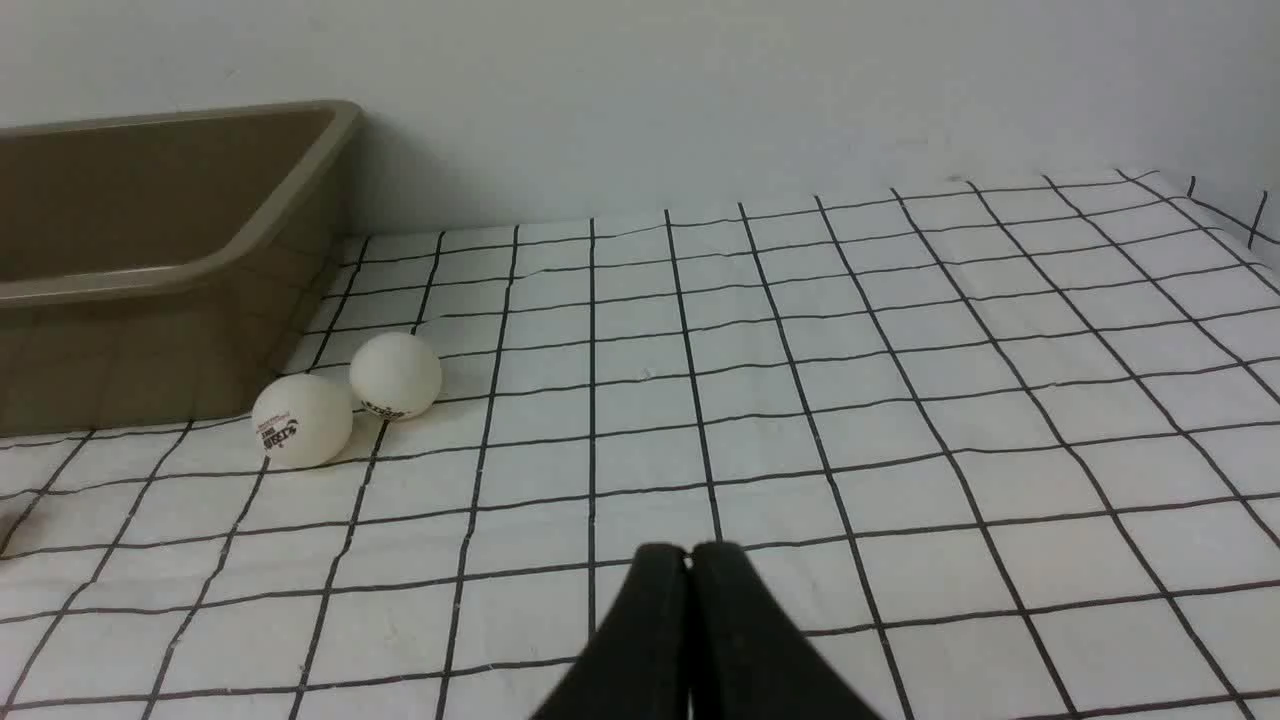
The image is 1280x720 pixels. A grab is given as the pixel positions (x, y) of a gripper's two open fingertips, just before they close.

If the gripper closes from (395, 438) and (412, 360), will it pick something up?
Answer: Yes

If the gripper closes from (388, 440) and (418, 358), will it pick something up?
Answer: Yes

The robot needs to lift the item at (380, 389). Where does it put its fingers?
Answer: [[377, 442], [447, 358]]

